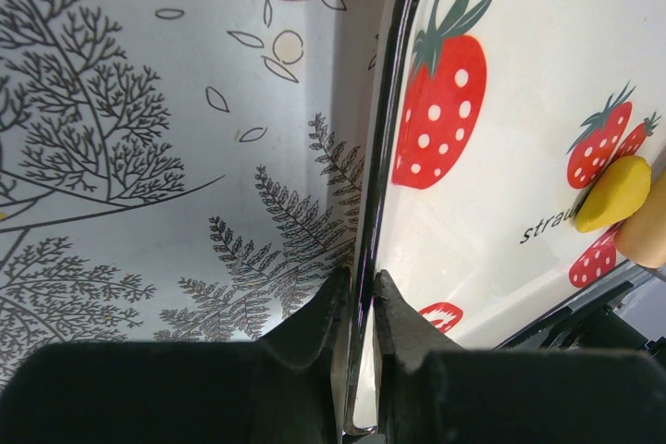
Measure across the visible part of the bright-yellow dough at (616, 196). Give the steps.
Physical size ≈ 4.9 cm
Edge pixels: (592, 230), (643, 159)
Size in the image = √((643 - 592)² + (230 - 159)²) = 87 px
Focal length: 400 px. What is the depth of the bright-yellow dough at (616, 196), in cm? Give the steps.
Depth = focal length × physical size / size in the image = 400 × 4.9 / 87 = 22.5 cm
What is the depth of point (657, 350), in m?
0.46
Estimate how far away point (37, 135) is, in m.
0.07
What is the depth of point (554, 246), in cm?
26.2
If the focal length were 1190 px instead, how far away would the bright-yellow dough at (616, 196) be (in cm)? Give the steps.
Depth = focal length × physical size / size in the image = 1190 × 4.9 / 87 = 67.0 cm
